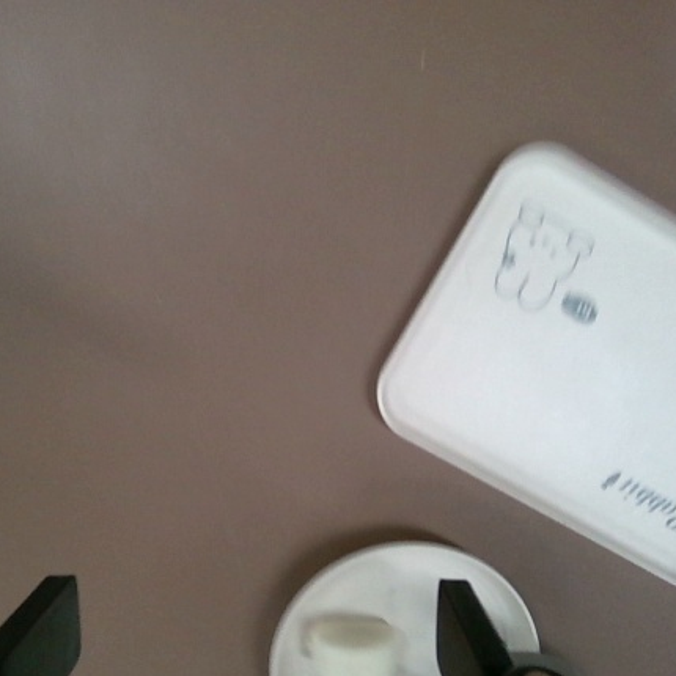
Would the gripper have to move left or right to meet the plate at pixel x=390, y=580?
right
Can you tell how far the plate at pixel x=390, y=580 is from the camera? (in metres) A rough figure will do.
0.46
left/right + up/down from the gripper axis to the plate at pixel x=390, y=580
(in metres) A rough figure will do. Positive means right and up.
(0.08, -0.11)
